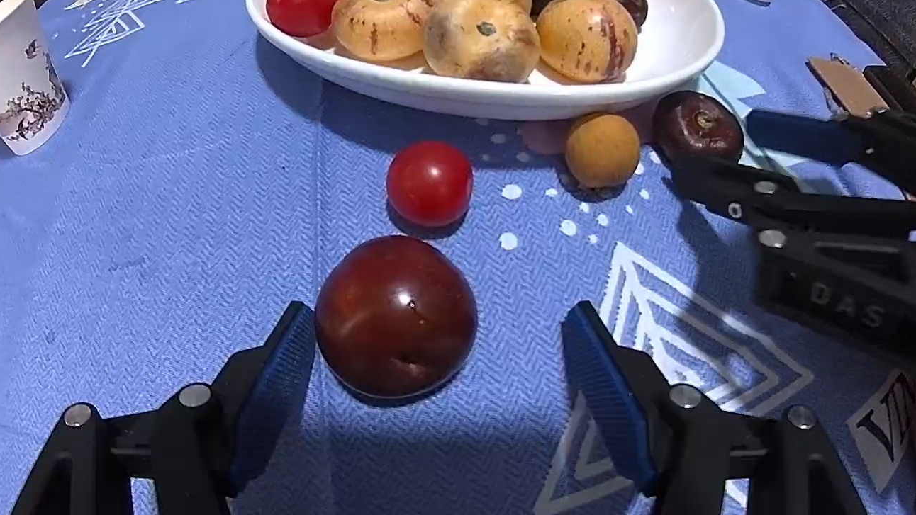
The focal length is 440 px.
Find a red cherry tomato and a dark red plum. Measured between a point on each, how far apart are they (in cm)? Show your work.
Red cherry tomato: pixel (430, 183), depth ~ 12.9 cm
Dark red plum: pixel (397, 318), depth ~ 9.3 cm
Offset across the image ~ 3.1 cm
Depth offset = 12.9 - 9.3 = 3.6 cm
Straight-line distance = sqrt(offset across the image**2 + depth offset**2) = sqrt(3.1**2 + 3.6**2) = 4.8 cm
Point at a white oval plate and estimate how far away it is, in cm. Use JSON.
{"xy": [688, 38], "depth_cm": 18.9}
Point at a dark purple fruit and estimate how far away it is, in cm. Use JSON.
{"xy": [696, 127], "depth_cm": 15.0}
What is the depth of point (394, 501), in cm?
9.1
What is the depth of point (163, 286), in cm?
12.6
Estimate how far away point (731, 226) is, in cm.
14.4
